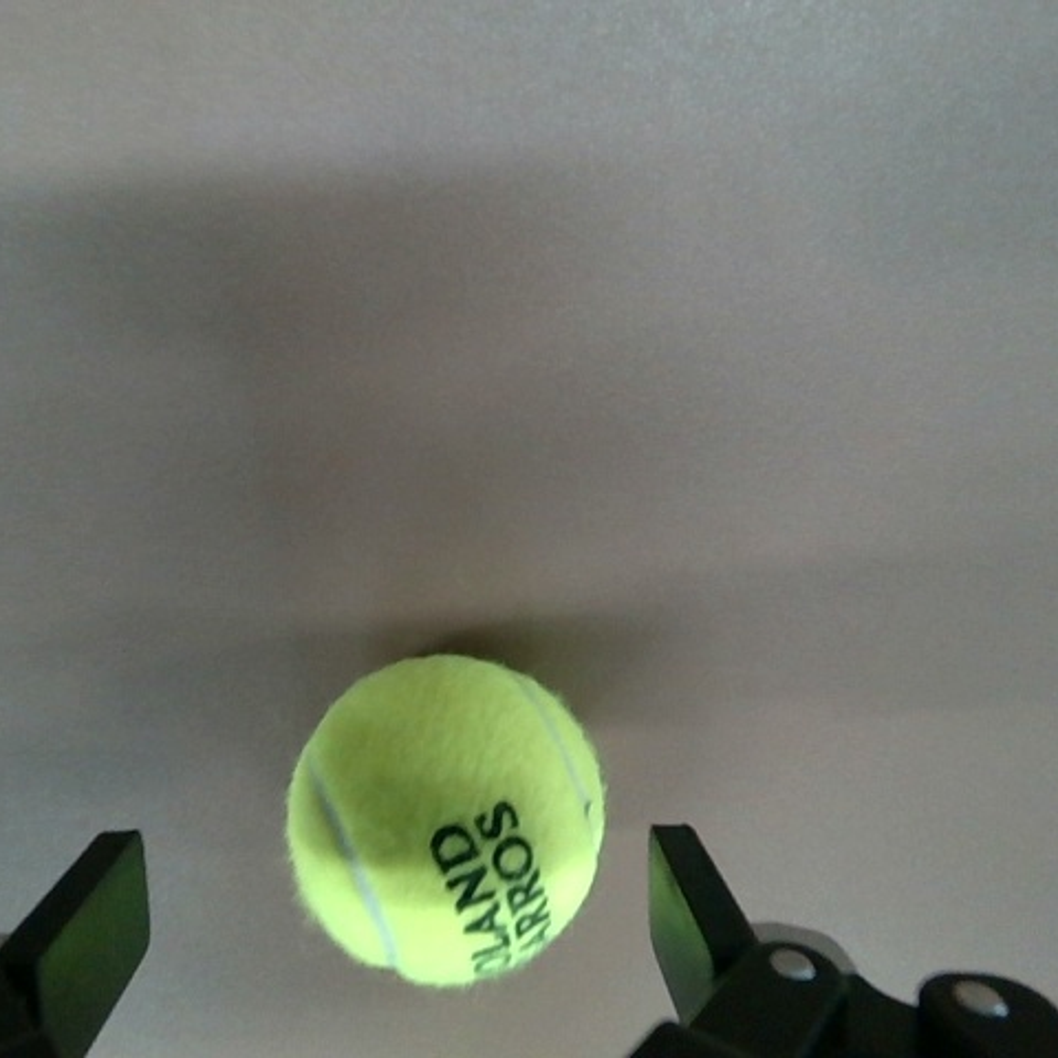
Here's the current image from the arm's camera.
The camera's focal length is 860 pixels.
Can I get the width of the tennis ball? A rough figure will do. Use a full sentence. Width-wise, the tennis ball comes in at 6 centimeters.
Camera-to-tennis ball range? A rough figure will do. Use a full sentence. The depth of the tennis ball is 16 centimeters.
